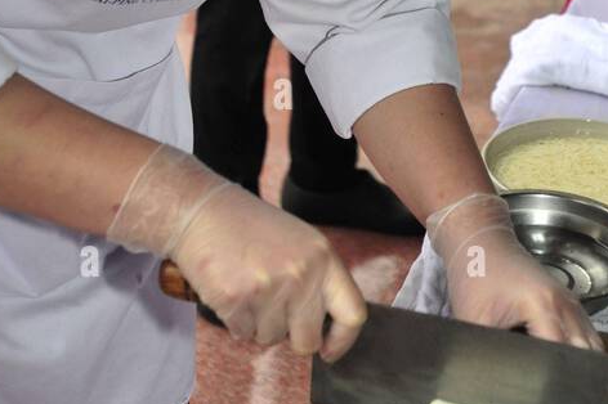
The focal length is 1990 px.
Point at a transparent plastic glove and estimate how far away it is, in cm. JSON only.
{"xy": [241, 255], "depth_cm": 129.3}
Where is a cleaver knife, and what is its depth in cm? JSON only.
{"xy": [475, 381], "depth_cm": 132.0}
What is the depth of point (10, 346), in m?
1.49
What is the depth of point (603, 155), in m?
1.77
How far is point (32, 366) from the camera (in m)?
1.50
